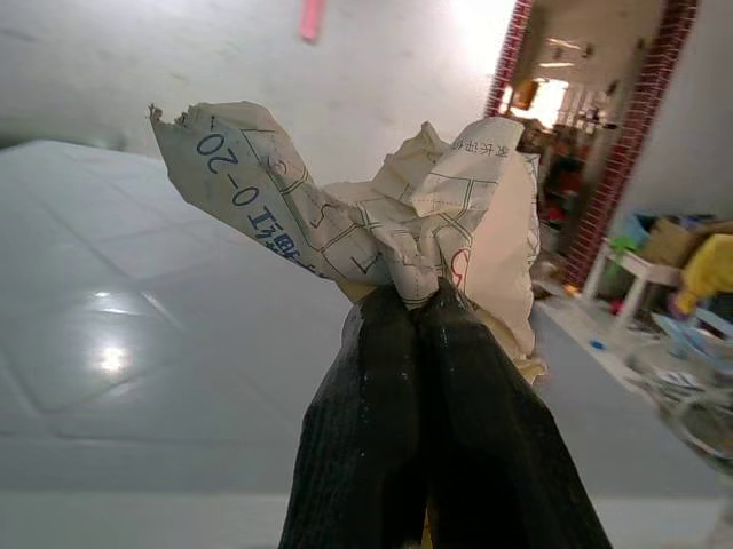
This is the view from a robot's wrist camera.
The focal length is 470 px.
- Depth comparison between the spot at <23, 296> and the spot at <439, 154>: which is farther?
- The farther one is the spot at <23, 296>.
- Depth comparison between the spot at <496, 289> and the spot at <175, 232>: which is farther?
- The farther one is the spot at <175, 232>.
- Depth comparison between the spot at <241, 424> and the spot at <480, 192>: which is farther?
- The farther one is the spot at <241, 424>.
- Estimate the true distance between the spot at <480, 192> and the spot at <443, 161>. Answer in cm.
- My estimate is 1.8 centimeters.
- Depth of the spot at <443, 161> from the viewer (cm)?
- Close to 13.0 centimeters.
